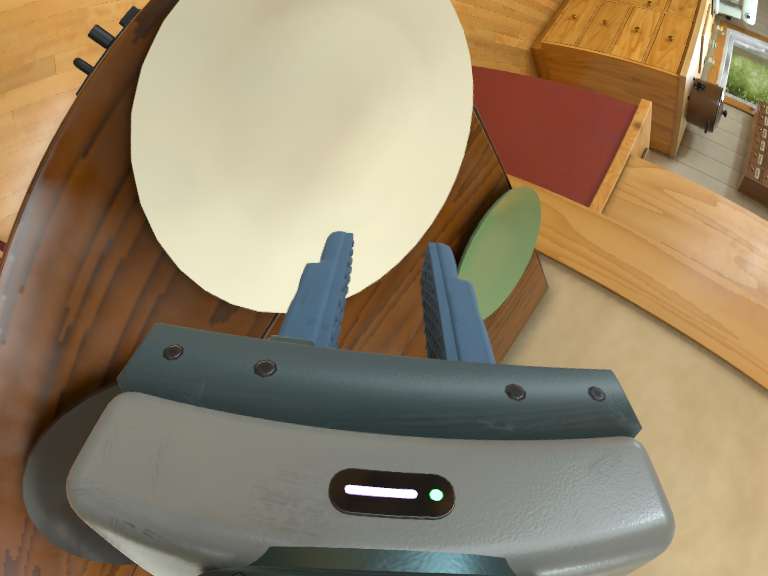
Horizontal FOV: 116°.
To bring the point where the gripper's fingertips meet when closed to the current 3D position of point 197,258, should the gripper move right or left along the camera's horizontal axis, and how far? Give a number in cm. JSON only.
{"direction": "left", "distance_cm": 9.9}

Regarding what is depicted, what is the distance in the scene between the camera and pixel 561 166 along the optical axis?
0.887m

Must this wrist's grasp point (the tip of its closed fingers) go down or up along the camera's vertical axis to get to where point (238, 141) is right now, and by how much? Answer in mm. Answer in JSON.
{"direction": "up", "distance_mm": 62}

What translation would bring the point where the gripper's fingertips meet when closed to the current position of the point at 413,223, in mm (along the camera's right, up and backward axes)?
(21, 37, -128)

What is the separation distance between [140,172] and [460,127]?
22.6 centimetres

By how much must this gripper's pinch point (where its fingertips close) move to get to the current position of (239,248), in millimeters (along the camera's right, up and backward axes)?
(-83, 9, -38)

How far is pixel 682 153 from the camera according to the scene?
1.643 m

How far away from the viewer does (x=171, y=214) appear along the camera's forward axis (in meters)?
0.161

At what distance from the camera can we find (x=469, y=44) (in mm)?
1443

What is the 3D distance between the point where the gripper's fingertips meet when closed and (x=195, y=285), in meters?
0.120

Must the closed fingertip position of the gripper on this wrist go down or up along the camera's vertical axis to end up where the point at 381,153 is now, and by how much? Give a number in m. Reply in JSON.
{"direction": "up", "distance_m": 0.077}

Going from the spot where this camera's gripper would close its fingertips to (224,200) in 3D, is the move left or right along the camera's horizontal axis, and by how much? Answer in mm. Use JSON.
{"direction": "left", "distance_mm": 86}

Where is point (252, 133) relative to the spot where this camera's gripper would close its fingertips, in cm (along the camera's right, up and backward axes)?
(-7.0, 6.7, -1.4)

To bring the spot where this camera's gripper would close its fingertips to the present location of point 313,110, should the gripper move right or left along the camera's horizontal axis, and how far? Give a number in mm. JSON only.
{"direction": "left", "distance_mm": 41}

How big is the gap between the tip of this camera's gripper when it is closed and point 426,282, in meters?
0.026

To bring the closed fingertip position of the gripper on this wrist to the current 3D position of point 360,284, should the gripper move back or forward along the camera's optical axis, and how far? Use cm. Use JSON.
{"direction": "forward", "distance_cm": 11.7}

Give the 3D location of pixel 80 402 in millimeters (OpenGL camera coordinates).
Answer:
(-172, -65, -159)

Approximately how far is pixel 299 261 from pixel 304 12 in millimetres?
150

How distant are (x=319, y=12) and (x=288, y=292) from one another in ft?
0.556

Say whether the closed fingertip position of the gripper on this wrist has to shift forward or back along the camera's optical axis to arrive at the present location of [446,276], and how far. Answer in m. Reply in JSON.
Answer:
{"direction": "back", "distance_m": 0.030}
